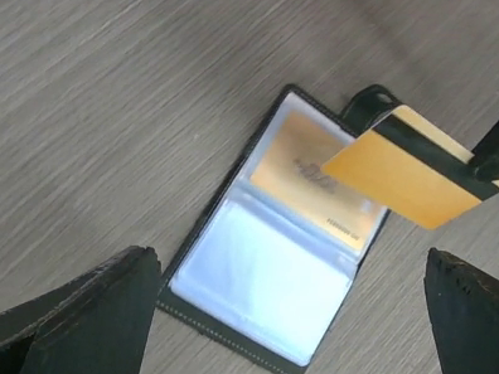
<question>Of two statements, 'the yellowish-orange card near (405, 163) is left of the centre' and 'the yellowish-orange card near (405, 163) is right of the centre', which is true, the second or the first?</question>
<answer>the second</answer>
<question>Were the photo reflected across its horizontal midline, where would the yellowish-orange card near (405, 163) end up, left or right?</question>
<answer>right</answer>
